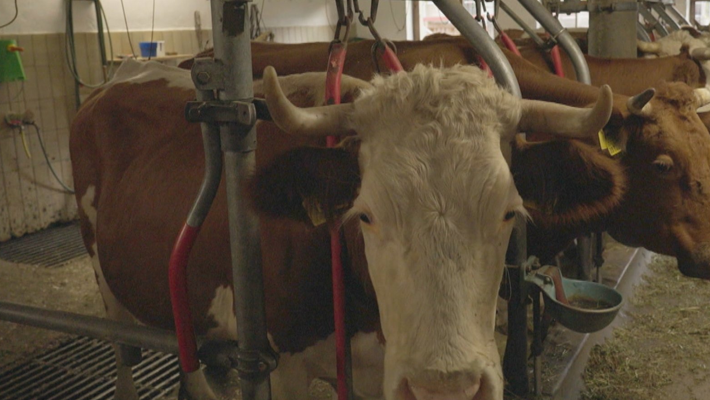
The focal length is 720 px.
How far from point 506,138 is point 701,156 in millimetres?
1562

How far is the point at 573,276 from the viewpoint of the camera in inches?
178

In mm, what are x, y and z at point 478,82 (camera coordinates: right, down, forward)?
(278, -263, 1604)

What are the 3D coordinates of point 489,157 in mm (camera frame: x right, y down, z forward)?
(280, -87, 1484)

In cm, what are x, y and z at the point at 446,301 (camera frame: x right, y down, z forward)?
(18, 20, 140)

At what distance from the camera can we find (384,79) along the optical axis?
1.65 m

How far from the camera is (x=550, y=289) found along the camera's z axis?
7.33 ft

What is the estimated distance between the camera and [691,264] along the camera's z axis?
283cm

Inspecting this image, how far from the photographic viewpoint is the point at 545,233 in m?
2.76

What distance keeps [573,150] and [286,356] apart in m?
0.92

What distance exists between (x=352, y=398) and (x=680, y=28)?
17.8 feet

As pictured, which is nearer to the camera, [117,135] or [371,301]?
[371,301]

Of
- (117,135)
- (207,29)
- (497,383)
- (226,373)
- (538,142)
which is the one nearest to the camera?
(497,383)

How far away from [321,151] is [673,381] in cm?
248

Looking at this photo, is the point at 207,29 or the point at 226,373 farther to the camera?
the point at 207,29

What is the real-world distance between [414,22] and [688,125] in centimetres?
979

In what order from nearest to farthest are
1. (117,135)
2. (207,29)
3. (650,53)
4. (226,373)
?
(117,135) → (226,373) → (650,53) → (207,29)

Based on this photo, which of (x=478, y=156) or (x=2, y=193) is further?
(x=2, y=193)

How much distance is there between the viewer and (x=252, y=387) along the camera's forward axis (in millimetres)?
1547

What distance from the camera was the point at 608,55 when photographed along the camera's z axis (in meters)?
4.44

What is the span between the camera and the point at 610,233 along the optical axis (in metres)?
3.13

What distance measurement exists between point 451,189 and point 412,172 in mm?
86

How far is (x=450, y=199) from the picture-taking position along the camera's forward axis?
144 cm
